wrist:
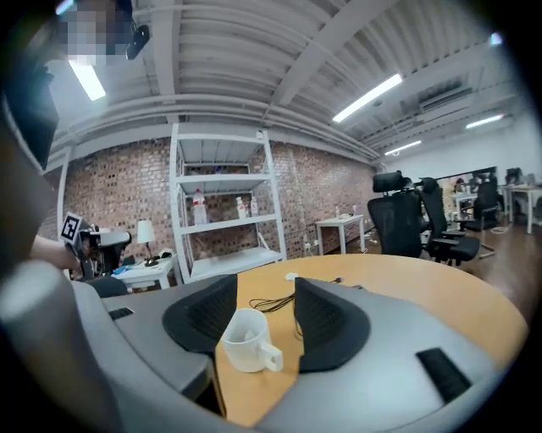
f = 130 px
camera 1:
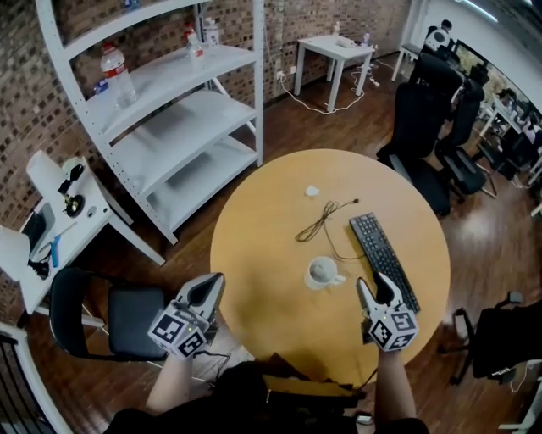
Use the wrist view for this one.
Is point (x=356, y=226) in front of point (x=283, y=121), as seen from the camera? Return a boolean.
false
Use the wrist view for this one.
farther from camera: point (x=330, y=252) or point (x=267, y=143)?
point (x=330, y=252)
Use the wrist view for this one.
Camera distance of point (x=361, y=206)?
3.10m
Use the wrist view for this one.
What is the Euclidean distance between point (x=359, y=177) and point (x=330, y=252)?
2.43m
